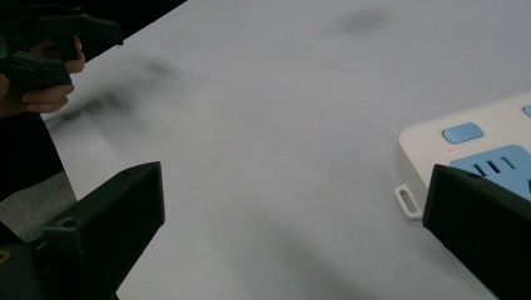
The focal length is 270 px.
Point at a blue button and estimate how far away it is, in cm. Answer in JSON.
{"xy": [467, 131], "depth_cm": 14.6}
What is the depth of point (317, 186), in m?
0.189
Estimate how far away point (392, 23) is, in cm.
28.1
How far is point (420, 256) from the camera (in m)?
0.143
